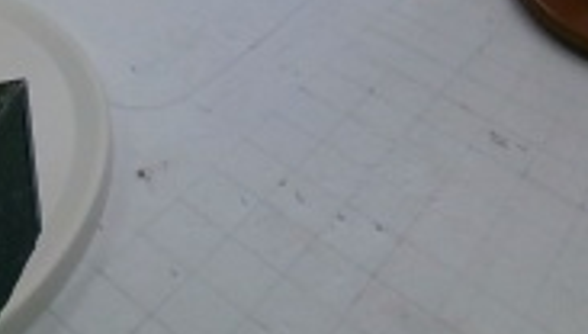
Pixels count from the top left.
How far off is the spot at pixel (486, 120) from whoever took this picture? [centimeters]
30.2 centimeters
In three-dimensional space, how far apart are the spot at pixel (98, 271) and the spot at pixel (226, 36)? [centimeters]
13.1 centimeters
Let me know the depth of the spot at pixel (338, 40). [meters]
0.325 meters
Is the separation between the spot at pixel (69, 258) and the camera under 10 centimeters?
no
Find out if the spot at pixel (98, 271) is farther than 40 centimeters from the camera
no
